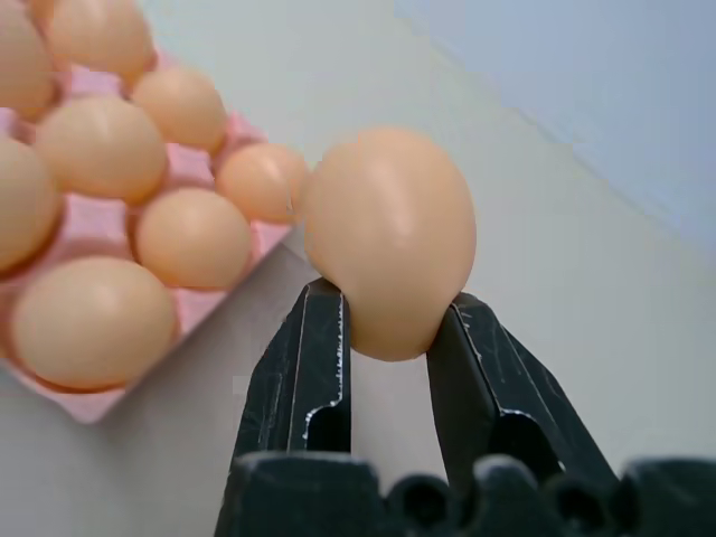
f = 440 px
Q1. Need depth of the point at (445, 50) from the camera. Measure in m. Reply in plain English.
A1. The camera is separated from the point at (445, 50) by 0.496m.

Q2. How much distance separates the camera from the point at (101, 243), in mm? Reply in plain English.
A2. The distance between the lens and the point at (101, 243) is 144mm.

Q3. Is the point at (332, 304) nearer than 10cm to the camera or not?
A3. Yes.

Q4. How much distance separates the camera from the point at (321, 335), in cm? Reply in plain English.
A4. The camera sees the point at (321, 335) at a depth of 7.3cm.

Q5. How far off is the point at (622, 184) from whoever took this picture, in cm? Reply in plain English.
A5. The point at (622, 184) has a depth from the camera of 50.4cm.

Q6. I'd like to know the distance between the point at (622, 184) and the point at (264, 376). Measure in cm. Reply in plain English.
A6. distance from the point at (622, 184) to the point at (264, 376) is roughly 55.6cm

